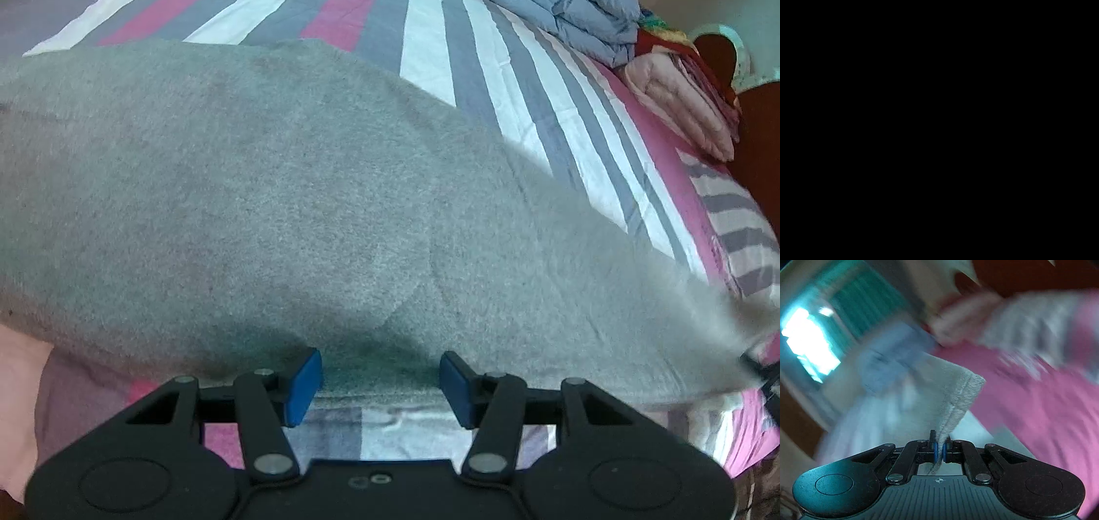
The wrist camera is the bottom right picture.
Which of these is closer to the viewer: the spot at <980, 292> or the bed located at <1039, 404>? the bed located at <1039, 404>
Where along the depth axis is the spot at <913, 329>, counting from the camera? 82.0 cm
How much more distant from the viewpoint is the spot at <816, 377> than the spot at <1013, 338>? 101.8 cm
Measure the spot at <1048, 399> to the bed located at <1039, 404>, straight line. 2.5 cm
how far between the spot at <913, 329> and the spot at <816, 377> 160.9 cm
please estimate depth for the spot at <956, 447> 9.8 cm
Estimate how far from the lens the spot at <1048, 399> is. 24.8 cm
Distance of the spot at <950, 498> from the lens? 4.6 cm
